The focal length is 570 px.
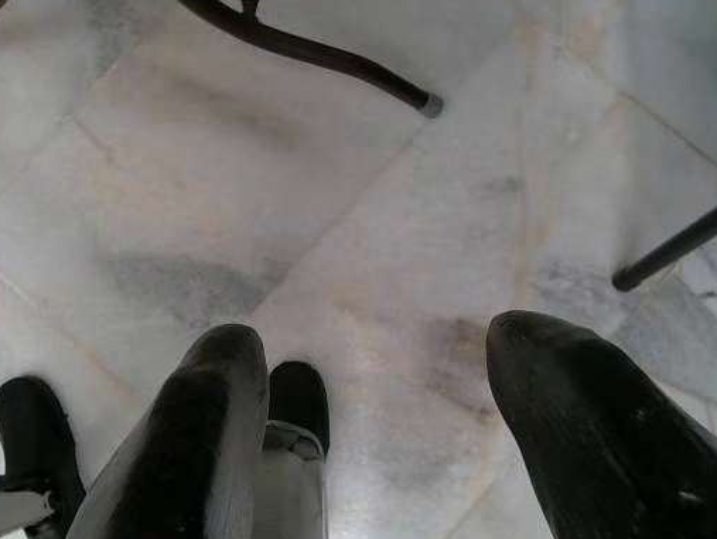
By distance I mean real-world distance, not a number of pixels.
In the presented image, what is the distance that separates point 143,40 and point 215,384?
2.296ft

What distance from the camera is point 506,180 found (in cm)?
66.8

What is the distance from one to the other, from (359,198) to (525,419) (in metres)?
0.577

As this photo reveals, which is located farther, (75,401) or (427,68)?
(427,68)

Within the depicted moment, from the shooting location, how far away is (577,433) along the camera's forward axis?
7.1 centimetres

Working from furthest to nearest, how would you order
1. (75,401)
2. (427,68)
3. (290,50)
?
(427,68) > (75,401) > (290,50)

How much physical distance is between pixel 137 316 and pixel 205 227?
12.6cm

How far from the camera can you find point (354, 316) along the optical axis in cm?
64.1

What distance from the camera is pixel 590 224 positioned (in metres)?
0.668

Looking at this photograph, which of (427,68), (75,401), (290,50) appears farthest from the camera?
(427,68)

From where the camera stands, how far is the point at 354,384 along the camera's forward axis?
63.2cm

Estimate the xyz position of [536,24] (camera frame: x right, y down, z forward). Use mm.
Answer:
(210, -289, 693)

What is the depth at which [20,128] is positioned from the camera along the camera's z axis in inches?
25.52

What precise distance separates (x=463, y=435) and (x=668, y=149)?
405 millimetres

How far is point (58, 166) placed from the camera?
64.5 cm

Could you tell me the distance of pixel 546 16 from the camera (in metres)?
0.695

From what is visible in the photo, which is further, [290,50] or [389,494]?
[389,494]

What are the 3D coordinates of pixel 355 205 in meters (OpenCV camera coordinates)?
(-0.004, -0.072, 0.655)

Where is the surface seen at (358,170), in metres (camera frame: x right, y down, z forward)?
(-0.001, -0.113, 0.660)

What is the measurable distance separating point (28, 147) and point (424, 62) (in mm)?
473

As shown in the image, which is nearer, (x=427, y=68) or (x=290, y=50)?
(x=290, y=50)

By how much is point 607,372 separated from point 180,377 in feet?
0.179

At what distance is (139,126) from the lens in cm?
65.4
